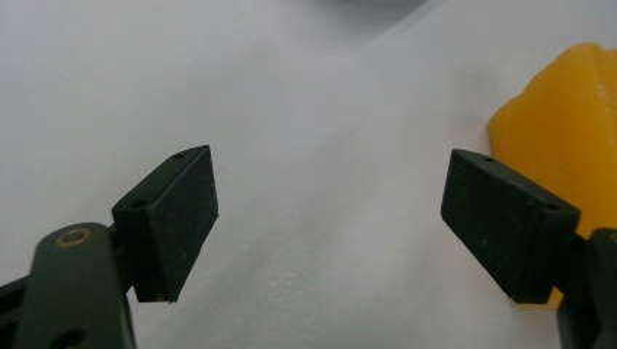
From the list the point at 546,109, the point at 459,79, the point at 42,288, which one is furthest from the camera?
the point at 459,79

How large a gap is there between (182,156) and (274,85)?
0.112m

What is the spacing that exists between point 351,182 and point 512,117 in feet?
0.297

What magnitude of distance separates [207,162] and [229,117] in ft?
0.303

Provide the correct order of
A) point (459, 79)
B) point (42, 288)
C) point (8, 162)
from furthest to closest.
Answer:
point (459, 79) → point (8, 162) → point (42, 288)

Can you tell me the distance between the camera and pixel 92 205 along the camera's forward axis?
161mm

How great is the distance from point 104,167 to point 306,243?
4.55 inches

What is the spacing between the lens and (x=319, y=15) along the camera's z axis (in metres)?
0.215

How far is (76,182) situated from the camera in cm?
16.4

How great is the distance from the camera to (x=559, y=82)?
0.443 ft

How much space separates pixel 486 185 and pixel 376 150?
0.100m

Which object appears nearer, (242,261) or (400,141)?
(242,261)

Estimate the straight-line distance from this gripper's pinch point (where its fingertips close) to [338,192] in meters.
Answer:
0.067

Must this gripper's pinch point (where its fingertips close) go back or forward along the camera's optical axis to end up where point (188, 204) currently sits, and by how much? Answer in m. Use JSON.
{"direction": "back", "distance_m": 0.021}

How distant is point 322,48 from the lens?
0.676 feet

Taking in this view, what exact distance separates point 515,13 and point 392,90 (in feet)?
0.397

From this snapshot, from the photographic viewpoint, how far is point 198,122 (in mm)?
182

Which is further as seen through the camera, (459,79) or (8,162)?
(459,79)

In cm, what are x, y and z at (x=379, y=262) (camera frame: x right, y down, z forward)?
(3.6, 4.5, 16.1)

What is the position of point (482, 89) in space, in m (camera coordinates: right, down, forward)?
(0.112, -0.055, 0.203)

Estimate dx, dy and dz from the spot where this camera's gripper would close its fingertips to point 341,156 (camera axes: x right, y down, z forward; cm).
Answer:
(1.4, -0.6, 7.3)

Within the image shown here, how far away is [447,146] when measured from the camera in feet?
0.615

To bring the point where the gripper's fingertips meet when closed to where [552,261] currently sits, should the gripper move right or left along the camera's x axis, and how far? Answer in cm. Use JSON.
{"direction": "right", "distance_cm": 5.1}

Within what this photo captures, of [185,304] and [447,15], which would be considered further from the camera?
[447,15]

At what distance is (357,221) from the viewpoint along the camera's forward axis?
0.167 metres

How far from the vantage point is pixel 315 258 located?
6.27 inches

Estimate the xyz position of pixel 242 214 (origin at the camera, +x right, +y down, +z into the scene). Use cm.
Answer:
(-3.5, 2.1, 16.5)
